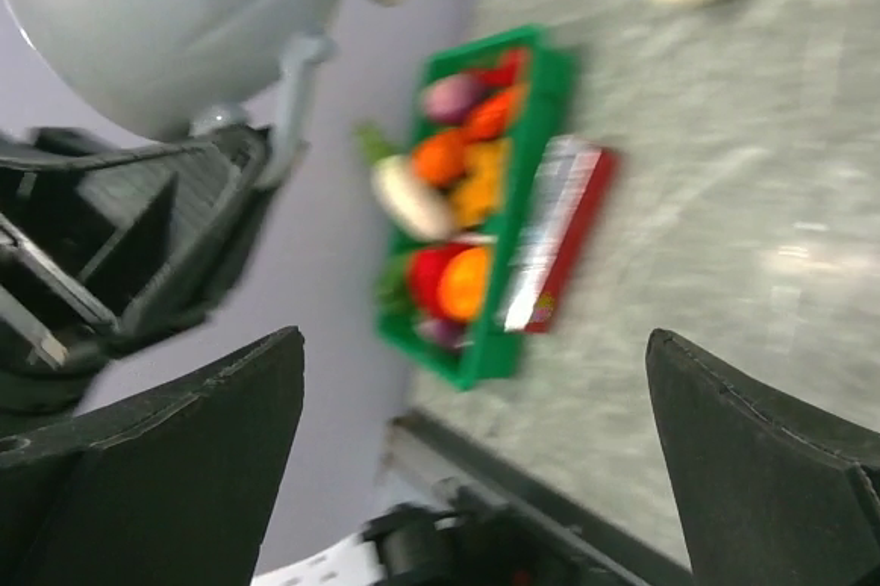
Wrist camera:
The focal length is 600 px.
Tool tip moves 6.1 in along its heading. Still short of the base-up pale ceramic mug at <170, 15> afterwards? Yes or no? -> no
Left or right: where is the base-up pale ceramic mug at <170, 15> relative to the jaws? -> left
